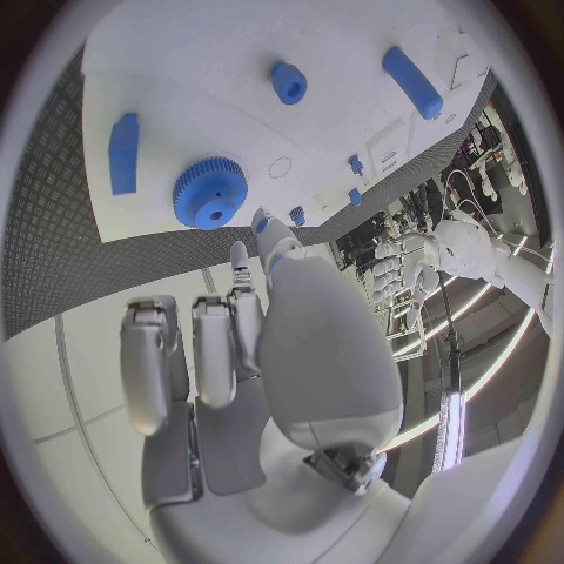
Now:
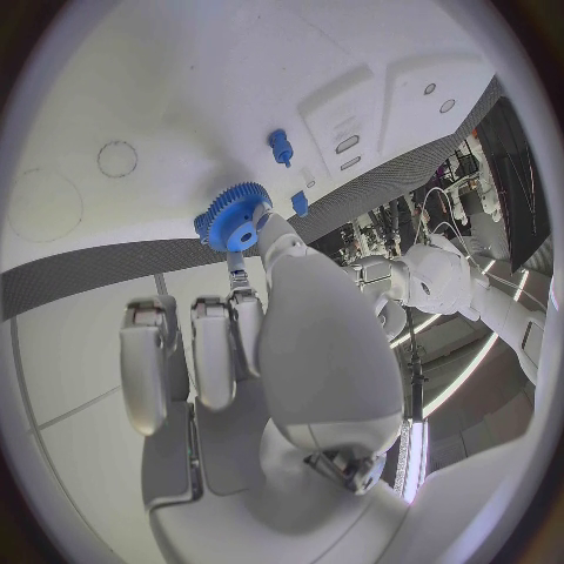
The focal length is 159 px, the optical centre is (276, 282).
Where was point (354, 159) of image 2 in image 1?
[392, 163]
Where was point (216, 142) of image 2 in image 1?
[326, 163]
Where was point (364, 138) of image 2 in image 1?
[398, 151]
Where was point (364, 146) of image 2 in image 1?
[398, 155]
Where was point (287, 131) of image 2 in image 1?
[359, 155]
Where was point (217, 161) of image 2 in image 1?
[322, 173]
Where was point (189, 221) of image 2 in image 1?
[288, 211]
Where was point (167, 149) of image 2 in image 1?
[304, 165]
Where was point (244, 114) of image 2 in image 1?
[343, 149]
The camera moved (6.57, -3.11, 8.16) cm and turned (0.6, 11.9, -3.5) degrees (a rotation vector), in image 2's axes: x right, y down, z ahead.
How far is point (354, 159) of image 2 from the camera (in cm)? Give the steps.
Same point in image 1: (392, 163)
Lens distortion: too large to triangulate
Depth ≈ 14.2 cm
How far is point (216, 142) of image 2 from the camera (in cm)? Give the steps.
Same point in image 1: (326, 163)
Lens distortion: too large to triangulate
Depth ≈ 8.0 cm
